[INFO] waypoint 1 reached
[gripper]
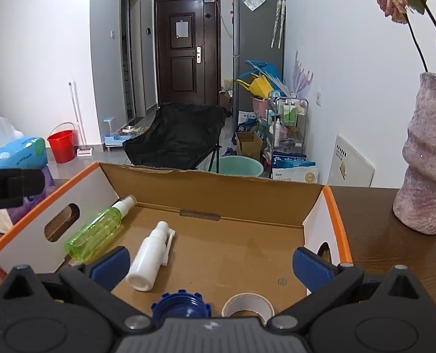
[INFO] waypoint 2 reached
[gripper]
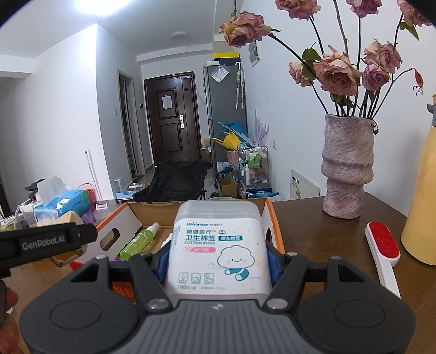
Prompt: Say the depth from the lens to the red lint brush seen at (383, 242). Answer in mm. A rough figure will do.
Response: 280 mm

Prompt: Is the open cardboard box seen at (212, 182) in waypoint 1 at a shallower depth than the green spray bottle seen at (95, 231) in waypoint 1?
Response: nope

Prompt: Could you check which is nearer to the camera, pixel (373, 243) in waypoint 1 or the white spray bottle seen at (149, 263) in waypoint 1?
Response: the white spray bottle seen at (149, 263) in waypoint 1

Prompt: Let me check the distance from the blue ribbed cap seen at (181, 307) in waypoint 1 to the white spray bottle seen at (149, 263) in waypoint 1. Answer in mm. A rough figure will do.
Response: 58 mm

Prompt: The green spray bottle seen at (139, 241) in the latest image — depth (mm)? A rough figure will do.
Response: 374 mm

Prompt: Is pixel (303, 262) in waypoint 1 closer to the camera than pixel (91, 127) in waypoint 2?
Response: yep

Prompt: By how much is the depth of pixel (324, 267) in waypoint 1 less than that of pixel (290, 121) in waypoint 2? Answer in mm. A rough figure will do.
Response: 1260 mm

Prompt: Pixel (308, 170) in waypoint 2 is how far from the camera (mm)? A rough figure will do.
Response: 1195 mm

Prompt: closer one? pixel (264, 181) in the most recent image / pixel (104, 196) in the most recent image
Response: pixel (264, 181) in the most recent image

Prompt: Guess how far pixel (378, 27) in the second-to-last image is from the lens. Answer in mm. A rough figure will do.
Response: 755 mm

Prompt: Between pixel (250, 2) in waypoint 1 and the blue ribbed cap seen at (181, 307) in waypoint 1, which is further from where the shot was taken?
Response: pixel (250, 2) in waypoint 1

